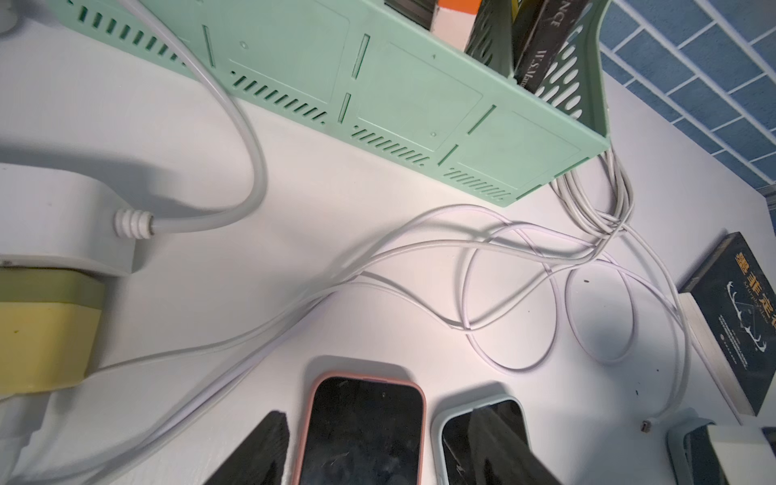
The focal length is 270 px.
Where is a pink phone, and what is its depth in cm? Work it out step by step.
Position in the image: (362, 431)
Endpoints: (303, 427), (423, 438)
Apparent span = √((423 − 303)² + (438 − 427)²) = 121 px
Physical span ≈ 7.2 cm
Depth = focal length × physical span / apparent span = 270 × 7.2 / 121 = 16.1 cm
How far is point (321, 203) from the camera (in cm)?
18.5
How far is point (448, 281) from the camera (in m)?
0.208
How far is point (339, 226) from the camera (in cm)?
18.6
